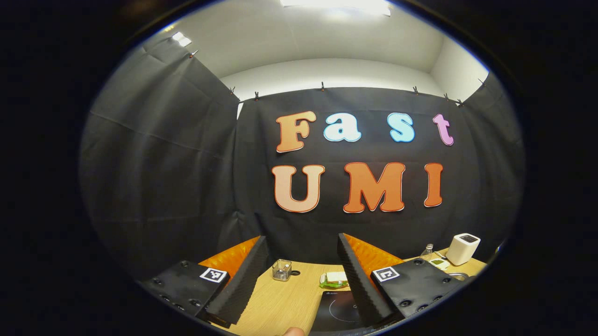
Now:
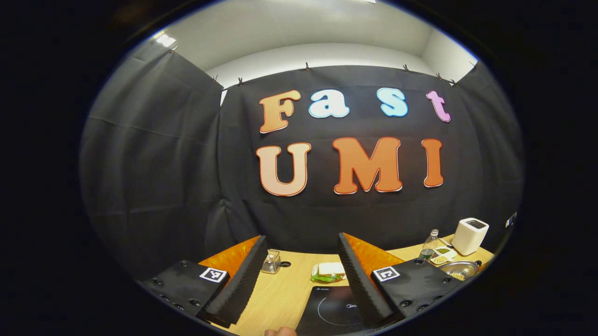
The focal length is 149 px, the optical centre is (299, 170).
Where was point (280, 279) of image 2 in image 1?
[291, 285]
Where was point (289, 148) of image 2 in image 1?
[304, 169]
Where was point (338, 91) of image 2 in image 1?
[351, 115]
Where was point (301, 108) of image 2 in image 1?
[316, 130]
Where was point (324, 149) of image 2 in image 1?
[336, 171]
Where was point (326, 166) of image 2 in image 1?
[337, 187]
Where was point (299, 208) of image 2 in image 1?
[310, 223]
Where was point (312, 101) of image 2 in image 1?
[327, 123]
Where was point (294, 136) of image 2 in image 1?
[308, 157]
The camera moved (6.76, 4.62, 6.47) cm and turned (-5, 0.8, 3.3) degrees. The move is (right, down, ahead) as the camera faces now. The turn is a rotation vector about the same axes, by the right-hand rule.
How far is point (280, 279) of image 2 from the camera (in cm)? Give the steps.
In image 1: (291, 285)
Lens distortion: too large to triangulate
Depth by eye ≈ 44.0 cm
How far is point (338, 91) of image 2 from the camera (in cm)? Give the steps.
In image 1: (351, 115)
Lens distortion: too large to triangulate
Depth by eye ≈ 76.9 cm
